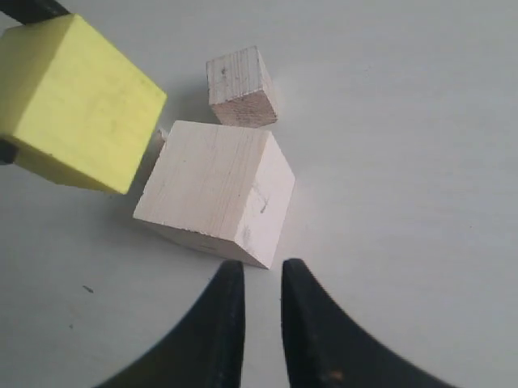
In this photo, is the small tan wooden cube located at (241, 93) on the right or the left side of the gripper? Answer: Left.
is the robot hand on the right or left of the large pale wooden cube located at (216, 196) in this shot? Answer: Right.
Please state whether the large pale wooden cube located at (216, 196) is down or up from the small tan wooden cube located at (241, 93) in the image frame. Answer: Down.
